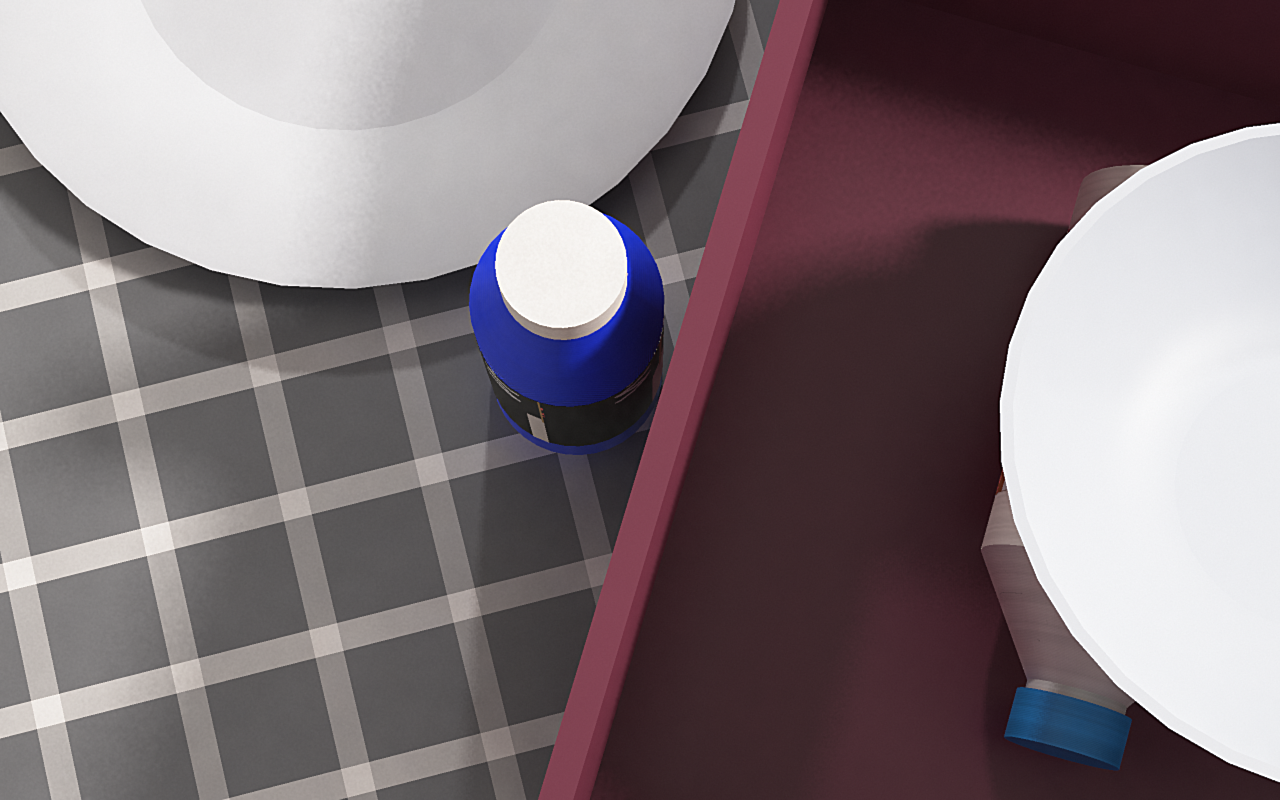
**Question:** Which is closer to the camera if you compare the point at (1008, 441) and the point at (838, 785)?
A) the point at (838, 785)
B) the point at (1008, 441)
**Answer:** B

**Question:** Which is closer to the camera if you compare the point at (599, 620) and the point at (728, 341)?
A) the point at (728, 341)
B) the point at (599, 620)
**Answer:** B

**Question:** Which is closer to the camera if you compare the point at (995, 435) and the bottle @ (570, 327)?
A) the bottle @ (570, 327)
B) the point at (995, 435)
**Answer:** A

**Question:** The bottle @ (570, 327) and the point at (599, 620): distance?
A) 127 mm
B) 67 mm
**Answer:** B

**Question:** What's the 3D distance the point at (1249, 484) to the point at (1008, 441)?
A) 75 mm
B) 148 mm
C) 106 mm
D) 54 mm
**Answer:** A

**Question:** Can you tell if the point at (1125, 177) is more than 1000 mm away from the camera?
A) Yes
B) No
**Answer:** B

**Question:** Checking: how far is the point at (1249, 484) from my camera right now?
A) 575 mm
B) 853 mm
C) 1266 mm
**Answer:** A

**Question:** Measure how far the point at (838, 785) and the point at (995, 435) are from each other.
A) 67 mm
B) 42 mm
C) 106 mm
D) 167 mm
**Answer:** C

